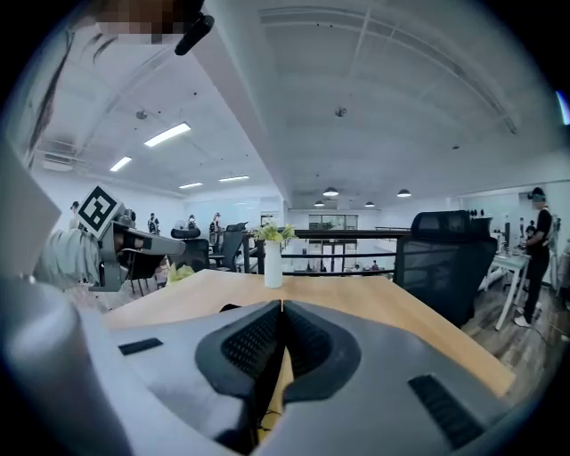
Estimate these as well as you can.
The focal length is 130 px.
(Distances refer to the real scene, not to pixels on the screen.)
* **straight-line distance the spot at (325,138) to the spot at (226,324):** 411 cm.
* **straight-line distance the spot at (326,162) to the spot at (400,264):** 446 cm.
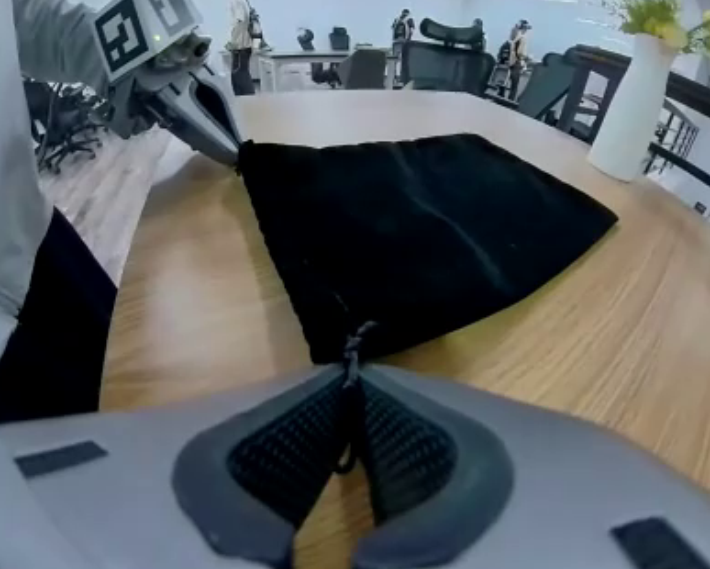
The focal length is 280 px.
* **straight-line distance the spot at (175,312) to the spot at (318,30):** 594 cm.
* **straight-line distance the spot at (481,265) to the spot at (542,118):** 177 cm.
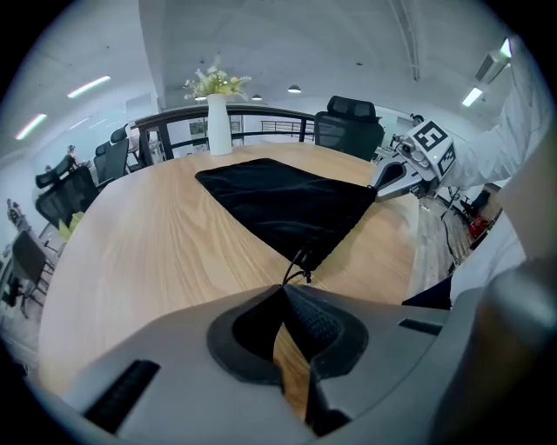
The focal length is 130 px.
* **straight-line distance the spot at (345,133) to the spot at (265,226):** 103 cm.
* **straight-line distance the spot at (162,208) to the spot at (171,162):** 39 cm.
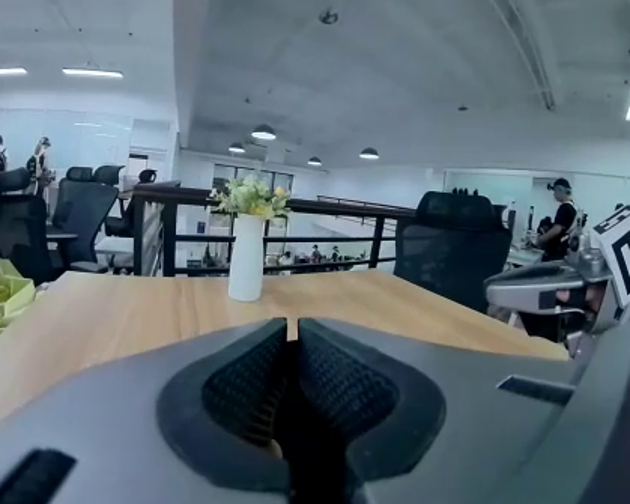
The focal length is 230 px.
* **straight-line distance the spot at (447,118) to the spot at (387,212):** 451 cm.
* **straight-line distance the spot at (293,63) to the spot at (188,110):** 200 cm.
